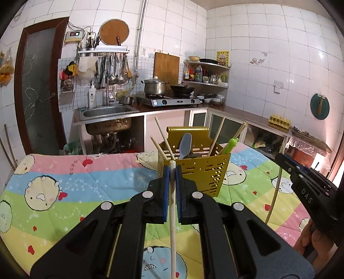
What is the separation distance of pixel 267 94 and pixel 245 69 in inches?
20.46

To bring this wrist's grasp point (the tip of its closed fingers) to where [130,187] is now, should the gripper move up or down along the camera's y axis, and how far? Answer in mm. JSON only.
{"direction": "down", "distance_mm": 98}

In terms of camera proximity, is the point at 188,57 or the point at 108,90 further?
the point at 188,57

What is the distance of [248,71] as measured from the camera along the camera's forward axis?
1580mm

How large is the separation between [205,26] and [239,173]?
2687mm

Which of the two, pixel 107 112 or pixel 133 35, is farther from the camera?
pixel 133 35

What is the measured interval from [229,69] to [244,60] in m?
0.296

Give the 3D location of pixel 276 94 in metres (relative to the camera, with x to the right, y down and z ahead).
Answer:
(1.443, -0.585, 1.351)

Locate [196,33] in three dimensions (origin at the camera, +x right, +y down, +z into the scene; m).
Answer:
(0.429, -1.815, 1.788)

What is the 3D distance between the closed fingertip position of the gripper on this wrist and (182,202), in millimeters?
57

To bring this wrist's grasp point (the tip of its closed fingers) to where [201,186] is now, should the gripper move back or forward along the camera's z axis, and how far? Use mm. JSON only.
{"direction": "forward", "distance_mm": 154}

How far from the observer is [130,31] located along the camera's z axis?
1.185 metres

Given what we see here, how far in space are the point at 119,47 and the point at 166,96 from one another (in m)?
0.854

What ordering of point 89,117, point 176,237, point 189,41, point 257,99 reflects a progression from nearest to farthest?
point 176,237
point 89,117
point 257,99
point 189,41

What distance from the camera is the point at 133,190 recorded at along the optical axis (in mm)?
311

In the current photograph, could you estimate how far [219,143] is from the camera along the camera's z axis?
1674 mm

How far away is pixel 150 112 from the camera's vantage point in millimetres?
1146

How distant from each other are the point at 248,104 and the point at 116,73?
6.066ft

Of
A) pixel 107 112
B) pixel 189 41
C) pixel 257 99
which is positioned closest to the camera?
pixel 107 112

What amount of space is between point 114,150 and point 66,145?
23.05 inches

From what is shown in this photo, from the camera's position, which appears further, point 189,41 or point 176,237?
point 189,41

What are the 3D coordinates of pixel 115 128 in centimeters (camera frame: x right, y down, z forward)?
(-49.0, -7.2, 107.9)

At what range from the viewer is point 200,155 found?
1.115 feet

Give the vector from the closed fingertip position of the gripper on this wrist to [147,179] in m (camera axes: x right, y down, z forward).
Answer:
(-0.068, 0.086, 0.226)

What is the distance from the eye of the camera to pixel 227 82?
190.6cm

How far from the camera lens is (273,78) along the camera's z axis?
1.312 meters

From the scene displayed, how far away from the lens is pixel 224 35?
1669 millimetres
